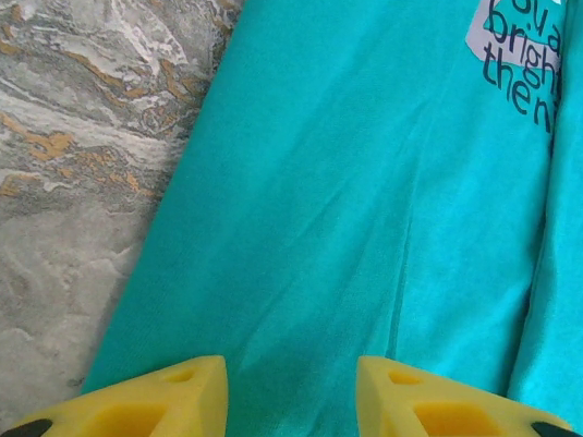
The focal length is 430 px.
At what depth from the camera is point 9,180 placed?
76mm

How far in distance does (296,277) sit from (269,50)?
0.057 meters

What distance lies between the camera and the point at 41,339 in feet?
0.253

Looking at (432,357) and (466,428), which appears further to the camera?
(432,357)

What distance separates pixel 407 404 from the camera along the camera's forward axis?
0.068 m

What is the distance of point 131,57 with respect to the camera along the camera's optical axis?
0.294 ft

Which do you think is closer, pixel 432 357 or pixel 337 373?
pixel 337 373

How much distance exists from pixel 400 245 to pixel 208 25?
80 mm

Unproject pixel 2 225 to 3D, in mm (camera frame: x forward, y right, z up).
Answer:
(75, -52, -1)

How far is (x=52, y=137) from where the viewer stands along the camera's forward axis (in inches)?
3.16

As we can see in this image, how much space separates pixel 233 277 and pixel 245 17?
0.204ft

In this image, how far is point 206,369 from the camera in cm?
8.1

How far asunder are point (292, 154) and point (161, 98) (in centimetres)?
3.5

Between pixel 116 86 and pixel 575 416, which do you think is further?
pixel 575 416

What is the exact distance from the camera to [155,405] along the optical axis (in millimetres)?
69

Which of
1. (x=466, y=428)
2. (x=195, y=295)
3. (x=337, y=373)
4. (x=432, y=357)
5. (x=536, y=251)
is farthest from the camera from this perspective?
(x=536, y=251)

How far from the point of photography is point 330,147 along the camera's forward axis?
0.118 meters

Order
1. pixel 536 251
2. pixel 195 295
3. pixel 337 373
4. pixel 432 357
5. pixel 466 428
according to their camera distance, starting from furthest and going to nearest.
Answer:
pixel 536 251 > pixel 432 357 > pixel 337 373 > pixel 195 295 > pixel 466 428

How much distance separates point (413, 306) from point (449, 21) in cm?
9.9

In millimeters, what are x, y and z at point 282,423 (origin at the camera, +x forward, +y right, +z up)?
(105, -2, -50)

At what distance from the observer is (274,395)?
0.340 ft

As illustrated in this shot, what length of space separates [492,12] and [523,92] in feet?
0.114

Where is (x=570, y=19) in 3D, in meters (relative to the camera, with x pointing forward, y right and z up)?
(0.203, 0.132, 0.094)
